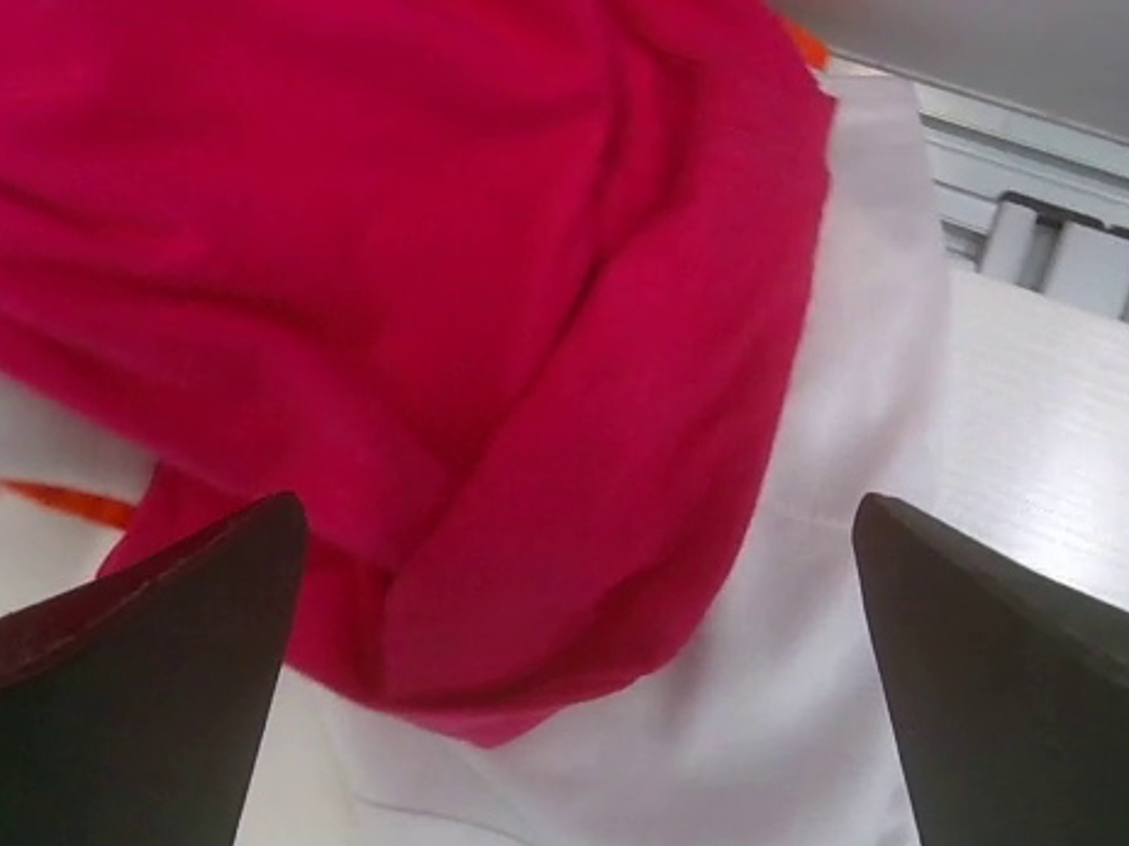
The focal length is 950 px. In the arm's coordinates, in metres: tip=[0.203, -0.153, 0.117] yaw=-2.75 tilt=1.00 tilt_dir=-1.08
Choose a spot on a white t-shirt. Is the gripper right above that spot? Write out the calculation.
White t-shirt: pixel (774, 793)
Going straight down, the gripper lands at: (622, 521)
Gap right in the image ≈ 0.033 m
Gap up in the image ≈ -0.061 m
Image right, in the arm's axes = (cos(yaw), sin(yaw)) = (cos(-2.75), sin(-2.75)) = (-0.924, -0.382)
Image up, in the arm's axes = (-sin(yaw), cos(yaw)) = (0.382, -0.924)
Move = gap right · image right + gap up · image up = 0.033 · (-0.924, -0.382) + (-0.061) · (0.382, -0.924) = (-0.054, 0.044) m
Goal = tip + move = (0.203, -0.153) + (-0.054, 0.044) = (0.149, -0.109) m
Length of the move = √((-0.054)² + 0.044²) = 0.070 m
Lined up (within 0.02 m)? 0.070 ≥ 0.02, so no
